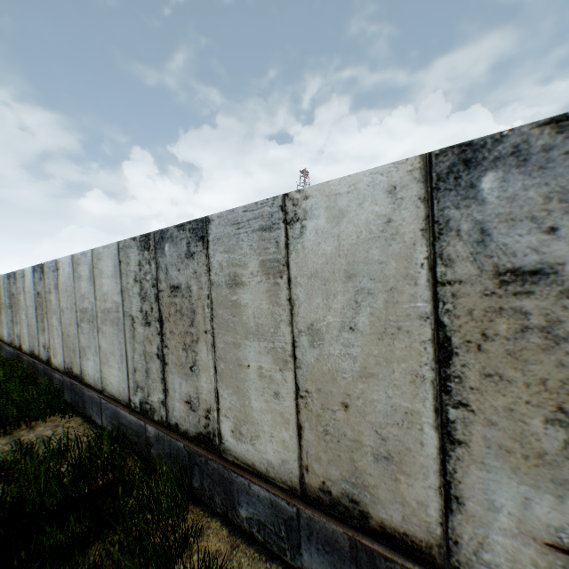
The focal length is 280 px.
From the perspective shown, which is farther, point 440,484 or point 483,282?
point 440,484

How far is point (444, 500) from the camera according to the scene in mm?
1983

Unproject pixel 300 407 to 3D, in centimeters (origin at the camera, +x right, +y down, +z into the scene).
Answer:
(15, 118, 271)

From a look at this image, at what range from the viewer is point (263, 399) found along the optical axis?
118 inches

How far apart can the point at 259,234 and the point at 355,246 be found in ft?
3.48

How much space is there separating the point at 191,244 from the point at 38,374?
8.98 metres

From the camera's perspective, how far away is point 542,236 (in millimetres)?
1599

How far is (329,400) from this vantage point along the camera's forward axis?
2512 mm

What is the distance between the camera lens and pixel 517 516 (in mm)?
1737

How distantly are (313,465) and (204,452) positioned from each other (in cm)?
172

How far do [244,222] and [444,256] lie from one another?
1933 mm

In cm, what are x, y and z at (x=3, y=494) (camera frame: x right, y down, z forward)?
(-383, 286, 387)

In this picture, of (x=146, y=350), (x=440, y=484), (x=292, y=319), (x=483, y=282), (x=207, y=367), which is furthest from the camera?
(x=146, y=350)

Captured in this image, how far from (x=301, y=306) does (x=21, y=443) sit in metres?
6.49

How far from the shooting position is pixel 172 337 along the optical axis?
405 centimetres

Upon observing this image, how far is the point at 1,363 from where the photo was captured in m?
10.6

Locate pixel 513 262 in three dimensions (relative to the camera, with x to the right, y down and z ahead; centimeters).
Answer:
(135, -13, 168)

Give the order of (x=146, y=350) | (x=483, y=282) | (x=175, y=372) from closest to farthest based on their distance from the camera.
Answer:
(x=483, y=282), (x=175, y=372), (x=146, y=350)

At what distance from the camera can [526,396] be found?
1.68m

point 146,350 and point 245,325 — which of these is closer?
point 245,325

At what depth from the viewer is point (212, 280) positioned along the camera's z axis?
3.42 metres

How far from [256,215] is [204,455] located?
10.2ft
